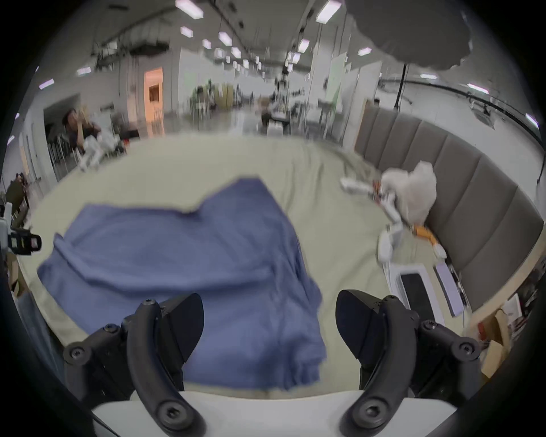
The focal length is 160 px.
Input: Work out how far pixel column 335, row 121 is from the camera's viewpoint. A rough figure will do. Don't use digits.
Output: three hundred thirty-three centimetres
Input: Pick the nearer of pixel column 334, row 189 and pixel column 213, row 122.
Output: pixel column 334, row 189
Input: What is the depth value of pixel column 355, row 125? A rough figure will do. Don't use digits.
Output: two hundred thirty-eight centimetres
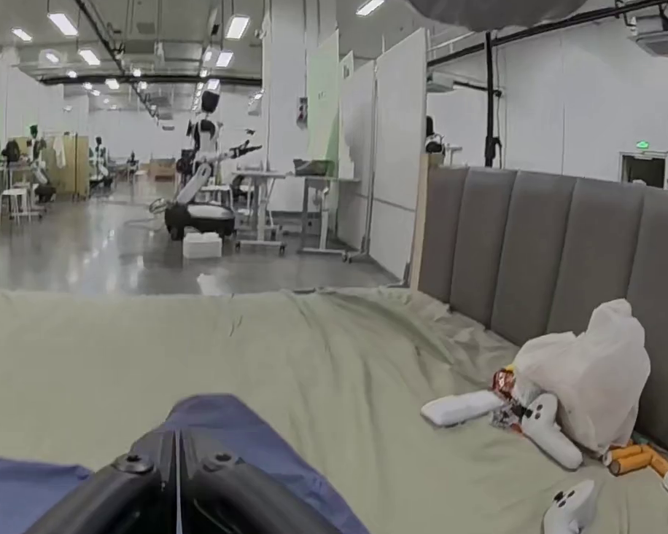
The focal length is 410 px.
Input: Work out how far pixel column 186, row 258 is from the camera's viewpoint. A rough figure will do. Don't use digits.
Output: three hundred thirty-five centimetres
Input: Pick the nearer of pixel column 373, row 519 and pixel column 552, row 257.
Output: pixel column 373, row 519
Input: What is the depth value of pixel column 59, row 105? A rough figure will do. Don't use digits.
Output: five hundred sixty-nine centimetres
